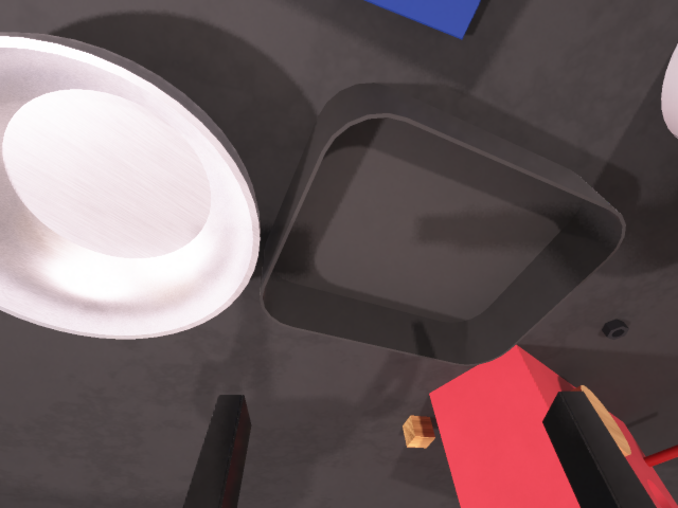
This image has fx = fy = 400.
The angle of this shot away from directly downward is 40 degrees.
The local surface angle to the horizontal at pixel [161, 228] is 0 degrees.
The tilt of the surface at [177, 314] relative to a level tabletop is 79 degrees.
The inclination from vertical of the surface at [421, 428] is 0 degrees.
